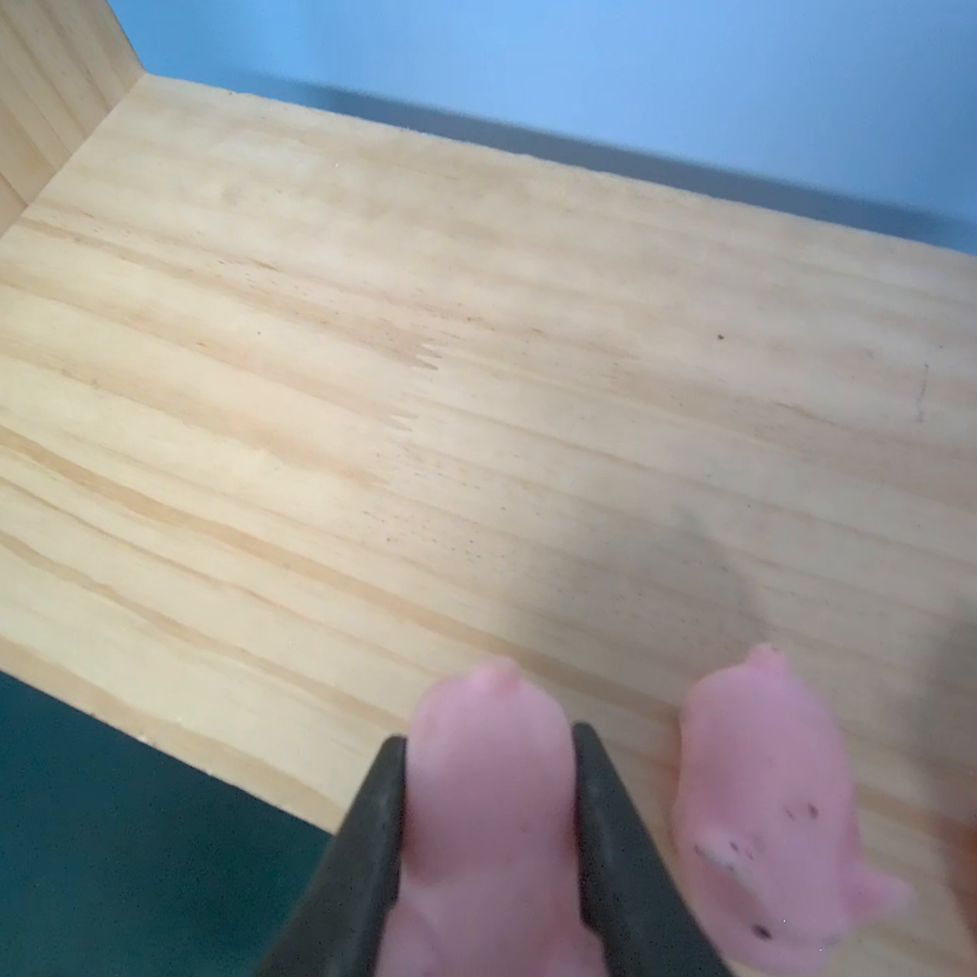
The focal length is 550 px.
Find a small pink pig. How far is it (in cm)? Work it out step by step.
Position in the image: (779, 880)
Endpoints: (678, 857), (853, 780)
Size in the image = sqrt((853 - 678)^2 + (857 - 780)^2) = 191 px
Physical size ≈ 3.3 cm
Distance from the camera = focal length * physical size / size in the image = 550 * 3.3 / 191 = 9.5 cm
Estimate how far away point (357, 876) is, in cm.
6.4
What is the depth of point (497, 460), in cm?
14.9
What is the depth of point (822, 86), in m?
0.246
